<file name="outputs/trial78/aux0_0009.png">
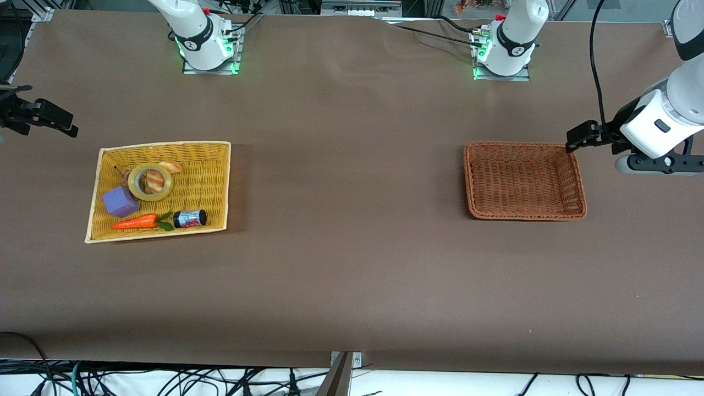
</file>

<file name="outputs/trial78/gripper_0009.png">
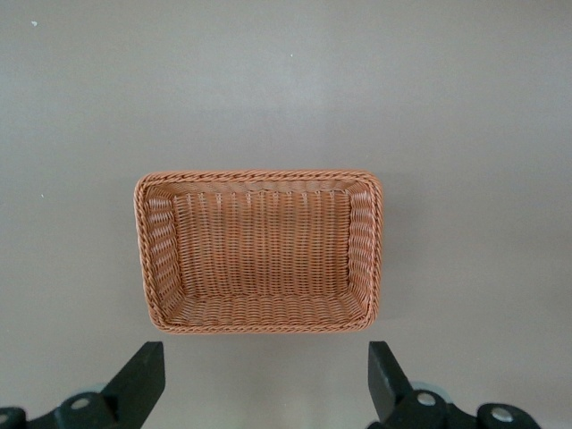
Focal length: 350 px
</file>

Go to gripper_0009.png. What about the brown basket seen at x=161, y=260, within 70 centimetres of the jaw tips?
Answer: yes
